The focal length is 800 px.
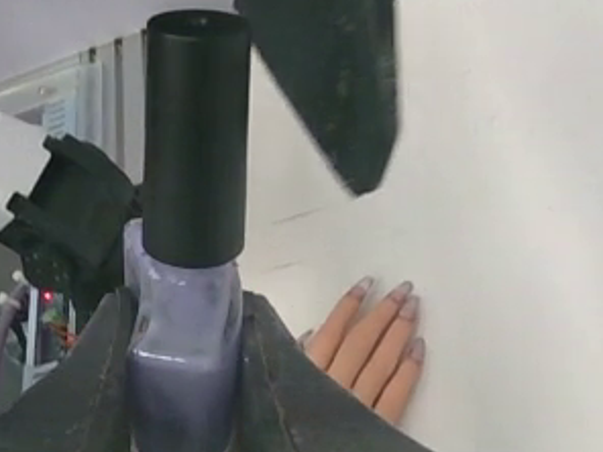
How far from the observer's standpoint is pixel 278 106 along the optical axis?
2.231 feet

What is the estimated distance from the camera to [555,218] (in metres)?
0.548

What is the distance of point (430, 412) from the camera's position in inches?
19.41

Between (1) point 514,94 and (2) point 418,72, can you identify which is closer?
(1) point 514,94

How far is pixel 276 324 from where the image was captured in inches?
4.92

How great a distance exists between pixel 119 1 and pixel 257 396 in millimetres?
727

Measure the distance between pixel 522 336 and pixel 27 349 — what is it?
361 millimetres

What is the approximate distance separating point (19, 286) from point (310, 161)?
0.259 m

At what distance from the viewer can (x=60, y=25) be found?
30.46 inches

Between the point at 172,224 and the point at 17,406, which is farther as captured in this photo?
the point at 172,224

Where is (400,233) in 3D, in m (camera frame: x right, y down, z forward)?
(0.068, 0.005, 0.574)

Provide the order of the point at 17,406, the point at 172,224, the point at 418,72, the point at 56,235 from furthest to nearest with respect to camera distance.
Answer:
1. the point at 418,72
2. the point at 56,235
3. the point at 172,224
4. the point at 17,406

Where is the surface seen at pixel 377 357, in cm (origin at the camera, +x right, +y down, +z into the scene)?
(4.5, 8.1, 50.0)

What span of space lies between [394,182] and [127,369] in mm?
500

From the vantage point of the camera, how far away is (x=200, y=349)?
0.112m

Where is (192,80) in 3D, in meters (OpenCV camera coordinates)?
(-0.014, -0.019, 0.101)

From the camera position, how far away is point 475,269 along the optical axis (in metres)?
0.541

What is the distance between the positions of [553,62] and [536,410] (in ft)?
0.918

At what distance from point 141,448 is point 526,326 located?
0.427 metres

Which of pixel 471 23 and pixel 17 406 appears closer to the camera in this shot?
pixel 17 406

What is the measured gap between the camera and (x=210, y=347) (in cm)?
11.3

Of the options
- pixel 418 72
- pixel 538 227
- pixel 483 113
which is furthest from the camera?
pixel 418 72

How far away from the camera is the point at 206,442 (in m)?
0.114
